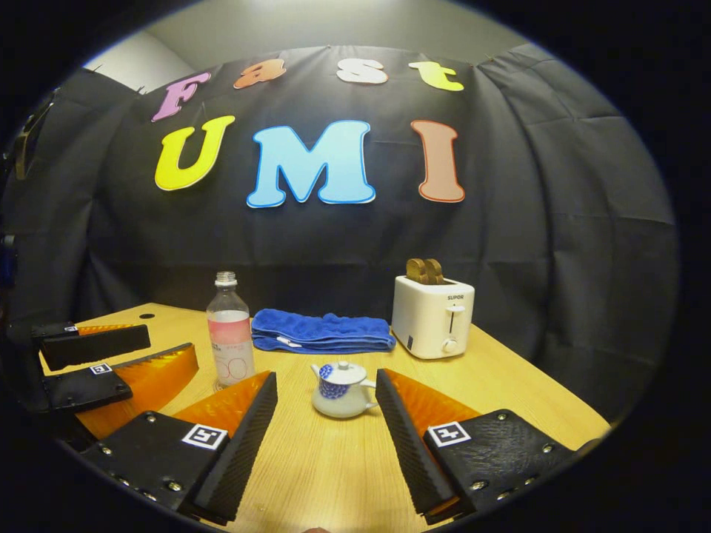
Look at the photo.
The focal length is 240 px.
1. How far is the blue towel @ (324, 332) from me, looking through this camera?
~49.0 centimetres.
2. Depth-wise, which is further back, the spot at (289, 382) or the spot at (441, 295)?
The spot at (441, 295).
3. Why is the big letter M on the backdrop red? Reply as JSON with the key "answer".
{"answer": "The big letter M isn't red; it is light blue."}
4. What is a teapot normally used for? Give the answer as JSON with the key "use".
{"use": "brewing and pouring tea"}
5. If I'm looking through this camera, how far away is the spot at (405, 446)?
~6.9 centimetres.
6. How much distance separates the camera from the teapot @ (341, 389)?
~24.7 centimetres.
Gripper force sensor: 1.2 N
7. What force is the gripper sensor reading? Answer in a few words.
1.2 N
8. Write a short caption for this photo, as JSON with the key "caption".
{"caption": "A robot gripper's view of a wooden table with several household items in front of a black backdrop"}
